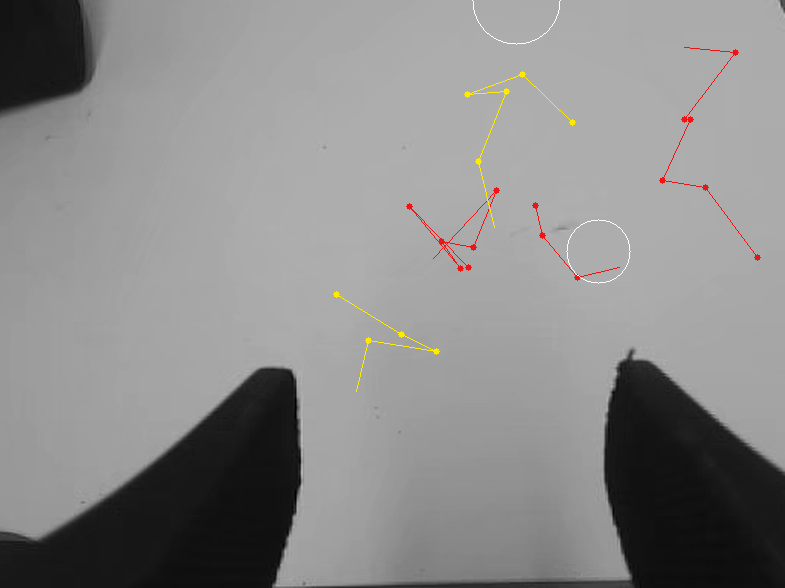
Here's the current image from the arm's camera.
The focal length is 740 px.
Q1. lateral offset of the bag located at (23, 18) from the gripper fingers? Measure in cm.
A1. left 22.7 cm

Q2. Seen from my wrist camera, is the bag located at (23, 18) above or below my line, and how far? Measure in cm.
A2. up 3.0 cm

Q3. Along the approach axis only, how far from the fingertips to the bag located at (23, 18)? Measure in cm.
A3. 32.8 cm

